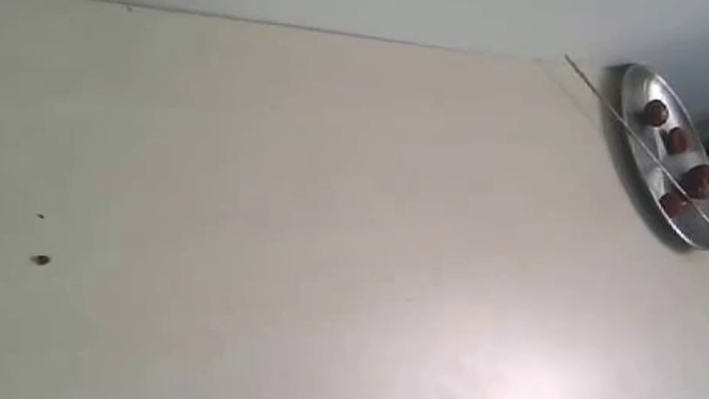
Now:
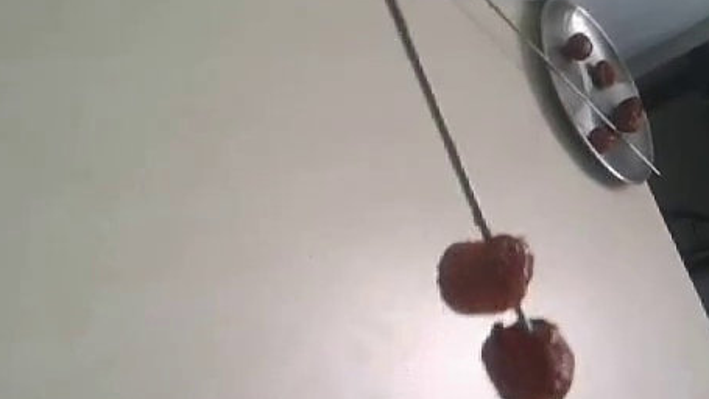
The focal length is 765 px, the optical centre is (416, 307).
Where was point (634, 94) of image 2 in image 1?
[705, 162]
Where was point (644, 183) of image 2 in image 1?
out of view
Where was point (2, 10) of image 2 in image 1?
[166, 60]
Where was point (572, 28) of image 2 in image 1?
[650, 95]
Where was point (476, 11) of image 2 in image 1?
[561, 76]
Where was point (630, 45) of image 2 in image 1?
[696, 112]
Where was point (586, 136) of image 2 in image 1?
[658, 200]
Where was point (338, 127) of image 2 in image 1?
[437, 179]
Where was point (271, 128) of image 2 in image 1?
[380, 177]
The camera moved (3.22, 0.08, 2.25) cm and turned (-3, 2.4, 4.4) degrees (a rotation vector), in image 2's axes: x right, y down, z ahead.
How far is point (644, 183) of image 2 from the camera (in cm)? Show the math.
Match in image 1: out of view, so can't triangulate
Depth by eye: about 81.5 cm
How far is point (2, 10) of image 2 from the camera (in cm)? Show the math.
Match in image 1: (166, 60)
Lens distortion: small
With the camera's turn undone = (166, 60) rotated by (3, -2.4, -4.4) degrees = (105, 33)
Disparity in x = 105 - 2 = 103 px
Pixels from centre = 105 - 416 = -311 px
Depth = (focal length * move right - pixels from centre * move ahead) / disparity = (765 * 3.22 - (-311) * 2.25) / 103 = (2463.3 - (-699.75)) / 103 = 3163.05 / 103 = 30.7 cm
